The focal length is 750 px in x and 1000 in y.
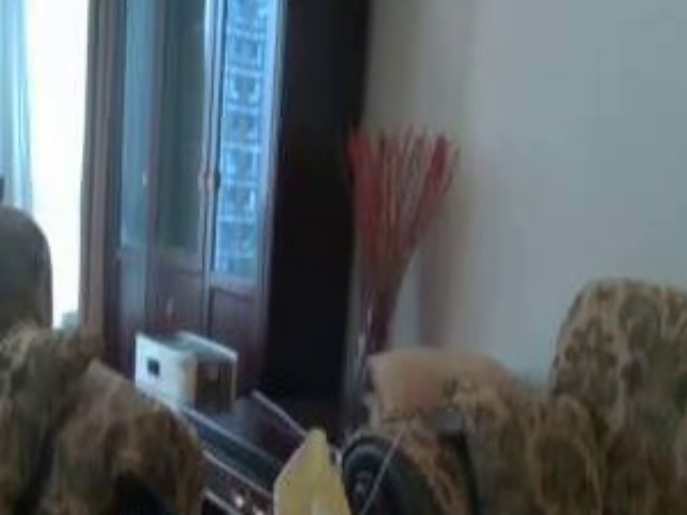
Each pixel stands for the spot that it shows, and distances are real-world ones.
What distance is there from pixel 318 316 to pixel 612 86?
4.084ft

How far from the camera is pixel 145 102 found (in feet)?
12.332

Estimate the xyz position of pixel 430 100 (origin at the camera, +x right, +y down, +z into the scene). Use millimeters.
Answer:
(309, -419, 2829)

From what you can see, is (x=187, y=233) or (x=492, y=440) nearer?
(x=492, y=440)

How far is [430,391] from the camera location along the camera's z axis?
210.0cm

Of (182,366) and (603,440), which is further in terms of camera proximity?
(182,366)

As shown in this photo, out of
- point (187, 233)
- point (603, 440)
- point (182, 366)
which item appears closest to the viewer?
point (603, 440)

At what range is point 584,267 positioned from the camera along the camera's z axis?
2.308 m

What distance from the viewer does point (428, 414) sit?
1790mm

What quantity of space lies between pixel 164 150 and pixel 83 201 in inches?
29.56

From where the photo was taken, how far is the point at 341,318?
121.21 inches

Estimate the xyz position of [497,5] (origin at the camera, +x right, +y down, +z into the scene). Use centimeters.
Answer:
(50.0, -61.2, 261.8)

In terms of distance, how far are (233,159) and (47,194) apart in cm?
143.3

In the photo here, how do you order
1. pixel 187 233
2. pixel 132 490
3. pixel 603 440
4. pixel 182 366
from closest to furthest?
pixel 132 490, pixel 603 440, pixel 182 366, pixel 187 233

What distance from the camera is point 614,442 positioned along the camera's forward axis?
5.975ft

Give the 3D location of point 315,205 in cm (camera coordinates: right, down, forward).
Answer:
(-11.3, -14.4, 294.8)

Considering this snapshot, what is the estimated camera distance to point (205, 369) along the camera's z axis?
2.603 m

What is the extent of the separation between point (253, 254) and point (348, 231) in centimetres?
38.7

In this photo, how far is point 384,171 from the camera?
272.5 centimetres

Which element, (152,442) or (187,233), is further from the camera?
(187,233)

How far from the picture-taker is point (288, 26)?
111.15 inches

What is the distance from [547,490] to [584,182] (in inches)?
37.88

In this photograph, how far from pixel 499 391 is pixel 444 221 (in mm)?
1089
